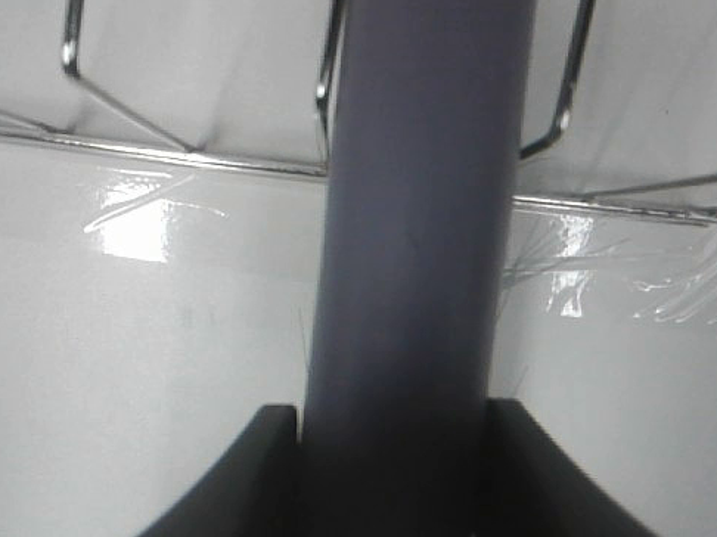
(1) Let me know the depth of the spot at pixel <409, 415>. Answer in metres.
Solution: The camera is 0.104 m from the spot at pixel <409, 415>.
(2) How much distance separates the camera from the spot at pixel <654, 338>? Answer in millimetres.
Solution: Depth: 223 mm.
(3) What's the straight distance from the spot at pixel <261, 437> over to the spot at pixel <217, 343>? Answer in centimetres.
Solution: ~12.1 cm
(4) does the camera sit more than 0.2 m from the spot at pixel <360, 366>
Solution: Nope.
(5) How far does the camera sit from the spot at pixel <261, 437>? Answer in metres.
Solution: It's 0.102 m away.
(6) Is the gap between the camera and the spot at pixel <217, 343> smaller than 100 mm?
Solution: Nope.
